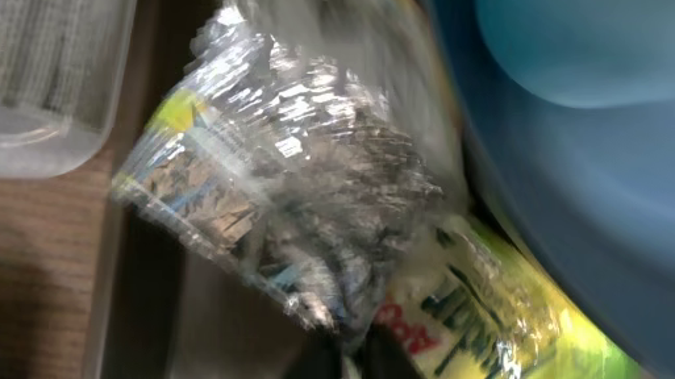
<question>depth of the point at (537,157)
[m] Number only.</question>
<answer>0.110</answer>
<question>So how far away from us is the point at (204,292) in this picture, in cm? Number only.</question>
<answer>11.1</answer>
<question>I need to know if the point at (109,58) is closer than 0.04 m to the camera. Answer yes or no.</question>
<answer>no</answer>
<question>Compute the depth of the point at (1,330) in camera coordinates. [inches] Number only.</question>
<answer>4.3</answer>
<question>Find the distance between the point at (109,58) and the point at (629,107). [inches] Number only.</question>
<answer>5.3</answer>
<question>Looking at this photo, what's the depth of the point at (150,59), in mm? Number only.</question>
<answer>112</answer>
